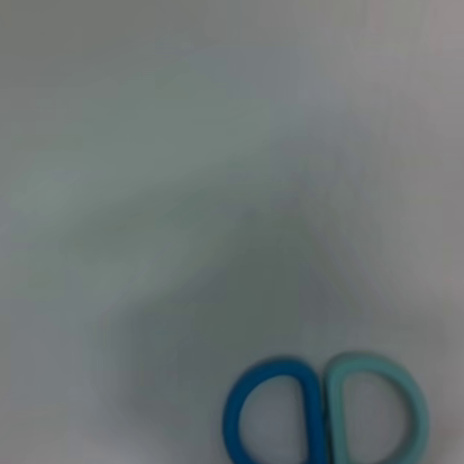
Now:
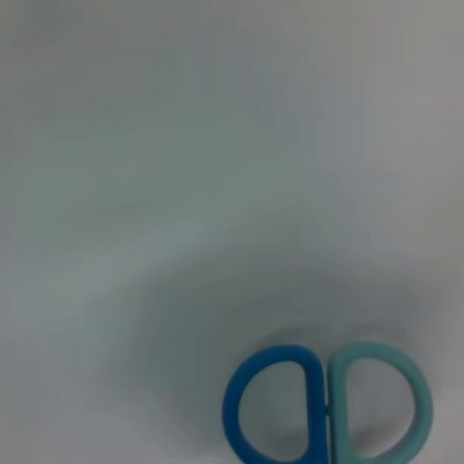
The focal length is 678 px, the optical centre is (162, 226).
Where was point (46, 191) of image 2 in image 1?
[49, 114]
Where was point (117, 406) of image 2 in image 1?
[136, 348]
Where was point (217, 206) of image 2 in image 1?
[242, 125]
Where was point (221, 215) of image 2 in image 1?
[247, 135]
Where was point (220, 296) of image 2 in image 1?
[247, 226]
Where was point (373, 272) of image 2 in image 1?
[417, 195]
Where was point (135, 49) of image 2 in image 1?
out of view
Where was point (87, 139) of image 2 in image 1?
[93, 54]
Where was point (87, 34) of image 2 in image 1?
out of view
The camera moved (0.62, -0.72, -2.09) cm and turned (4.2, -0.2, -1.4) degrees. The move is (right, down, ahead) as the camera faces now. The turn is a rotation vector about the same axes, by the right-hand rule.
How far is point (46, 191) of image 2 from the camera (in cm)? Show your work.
Match in image 1: (49, 114)
Lens distortion: small
Corrected for the turn = (49, 114) rotated by (-4.2, 0.2, 1.4) degrees = (55, 162)
Disparity in y = 162 - 191 = -29 px
Pixels from centre = 162 - 226 = -64 px
Depth = (focal length × move down - pixels from centre × move ahead) / disparity = (678 × (-0.72) - (-64) × (-2.09)) / (-29) = (-488.16 - 133.76) / (-29) = -621.92 / (-29) = 21.4 cm
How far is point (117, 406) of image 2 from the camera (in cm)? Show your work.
Match in image 1: (136, 348)
Lens distortion: small
Corrected for the turn = (136, 348) rotated by (-4.2, 0.2, 1.4) degrees = (134, 399)
Disparity in x = 134 - 117 = 17 px
Pixels from centre = 134 - 162 = -28 px
Depth = (focal length × move right - pixels from centre × move ahead) / disparity = (678 × 0.62 - (-28) × (-2.09)) / 17 = (420.36 - 58.52) / 17 = 361.84 / 17 = 21.3 cm
